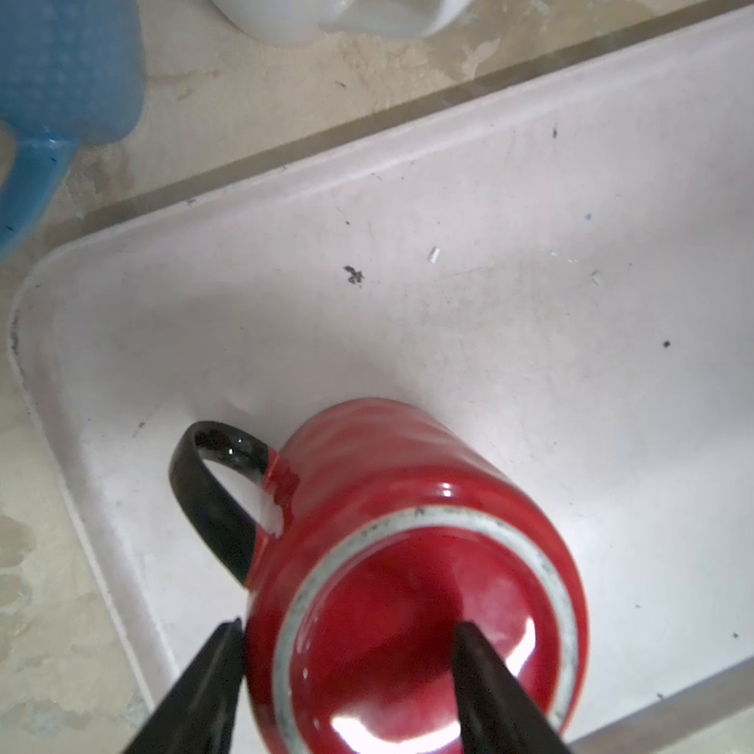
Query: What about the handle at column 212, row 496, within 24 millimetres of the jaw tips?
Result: no
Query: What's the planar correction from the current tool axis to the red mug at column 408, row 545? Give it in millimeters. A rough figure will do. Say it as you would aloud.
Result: eleven millimetres to the right; eighteen millimetres up
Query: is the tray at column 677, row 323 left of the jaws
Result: no
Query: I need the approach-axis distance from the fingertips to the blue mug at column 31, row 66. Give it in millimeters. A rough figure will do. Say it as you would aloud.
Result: fifty-one millimetres
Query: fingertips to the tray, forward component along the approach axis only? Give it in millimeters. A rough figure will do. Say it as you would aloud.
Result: ninety-eight millimetres
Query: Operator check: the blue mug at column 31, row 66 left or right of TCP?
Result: left
